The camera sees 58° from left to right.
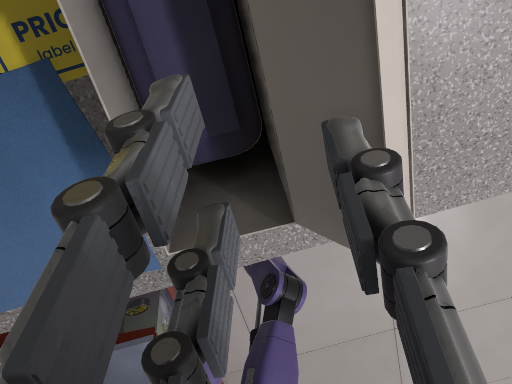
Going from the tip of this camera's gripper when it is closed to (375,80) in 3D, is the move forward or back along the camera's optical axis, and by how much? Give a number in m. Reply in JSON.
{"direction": "forward", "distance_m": 0.048}

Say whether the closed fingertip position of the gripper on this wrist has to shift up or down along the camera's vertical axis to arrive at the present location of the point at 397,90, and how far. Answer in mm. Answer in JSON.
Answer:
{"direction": "up", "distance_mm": 40}

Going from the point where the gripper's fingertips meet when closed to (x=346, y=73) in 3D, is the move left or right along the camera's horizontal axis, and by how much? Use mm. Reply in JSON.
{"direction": "right", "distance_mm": 37}

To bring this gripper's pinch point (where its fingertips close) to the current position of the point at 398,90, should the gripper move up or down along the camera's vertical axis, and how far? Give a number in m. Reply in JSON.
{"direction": "up", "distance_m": 0.040}

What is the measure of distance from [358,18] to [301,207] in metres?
0.138

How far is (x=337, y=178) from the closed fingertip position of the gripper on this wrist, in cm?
2.4

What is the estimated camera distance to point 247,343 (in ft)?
6.385

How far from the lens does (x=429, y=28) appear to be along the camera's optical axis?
0.395 meters

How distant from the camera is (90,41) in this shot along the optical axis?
0.862 feet

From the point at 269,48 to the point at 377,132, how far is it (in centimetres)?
7.5

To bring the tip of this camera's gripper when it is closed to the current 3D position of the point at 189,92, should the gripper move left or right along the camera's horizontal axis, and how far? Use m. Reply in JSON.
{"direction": "left", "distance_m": 0.027}

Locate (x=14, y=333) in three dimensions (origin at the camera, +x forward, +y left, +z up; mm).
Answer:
(68, 36, -21)

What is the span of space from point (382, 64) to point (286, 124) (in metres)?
0.096

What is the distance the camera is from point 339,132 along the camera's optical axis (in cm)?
15.1

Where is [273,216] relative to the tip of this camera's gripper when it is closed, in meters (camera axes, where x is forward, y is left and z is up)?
(0.175, -0.007, -0.020)

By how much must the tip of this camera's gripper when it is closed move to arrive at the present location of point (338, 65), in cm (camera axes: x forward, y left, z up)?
(6.0, -3.3, 5.7)

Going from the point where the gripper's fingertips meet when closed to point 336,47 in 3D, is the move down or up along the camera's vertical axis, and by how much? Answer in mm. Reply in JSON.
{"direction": "up", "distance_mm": 64}

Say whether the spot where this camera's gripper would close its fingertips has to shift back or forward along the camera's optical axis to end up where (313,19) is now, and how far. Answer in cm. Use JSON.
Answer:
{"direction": "forward", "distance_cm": 5.7}

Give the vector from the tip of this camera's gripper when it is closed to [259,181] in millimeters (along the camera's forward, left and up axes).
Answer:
(219, 2, 6)

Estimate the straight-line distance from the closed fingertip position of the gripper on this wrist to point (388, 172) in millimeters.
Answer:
42
